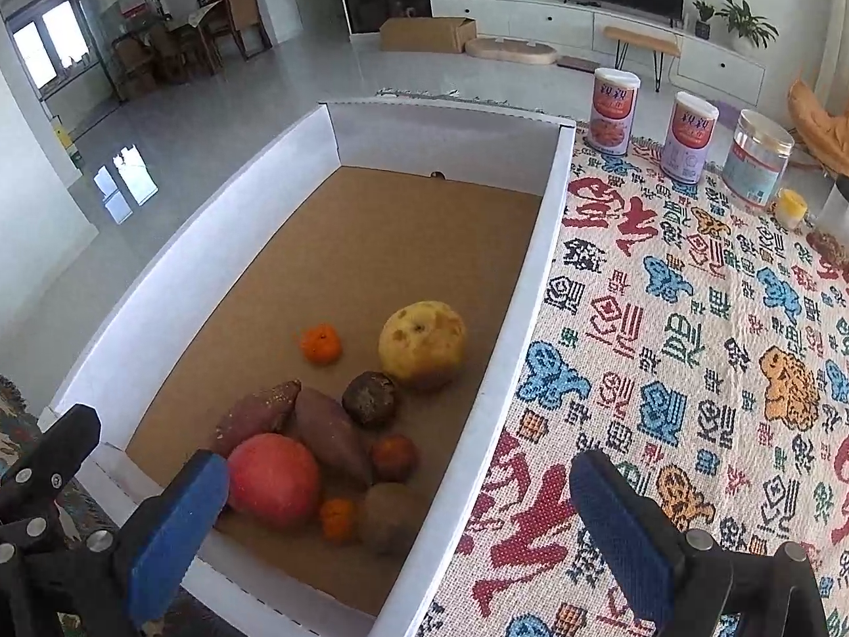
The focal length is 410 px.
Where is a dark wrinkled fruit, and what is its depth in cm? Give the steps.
Pixel: (370, 398)
Edges: (355, 378), (388, 422)
Size in the image = sqrt((388 - 355)^2 + (422 - 378)^2) = 55 px
Actual size ≈ 4.0 cm
Depth = focal length * actual size / size in the image = 410 * 4.0 / 55 = 29.8 cm
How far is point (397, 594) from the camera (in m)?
0.150
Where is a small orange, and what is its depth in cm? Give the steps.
Pixel: (319, 344)
Edges: (313, 327), (328, 364)
Size in the image = sqrt((328 - 313)^2 + (364 - 327)^2) = 40 px
Actual size ≈ 3.2 cm
Depth = focal length * actual size / size in the image = 410 * 3.2 / 40 = 32.8 cm
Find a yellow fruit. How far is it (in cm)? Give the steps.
Pixel: (424, 336)
Edges: (416, 388), (427, 300)
Size in the image = sqrt((427 - 416)^2 + (388 - 300)^2) = 89 px
Actual size ≈ 6.3 cm
Depth = focal length * actual size / size in the image = 410 * 6.3 / 89 = 29.0 cm
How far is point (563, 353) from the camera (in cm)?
31.6
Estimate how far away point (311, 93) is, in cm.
214.4
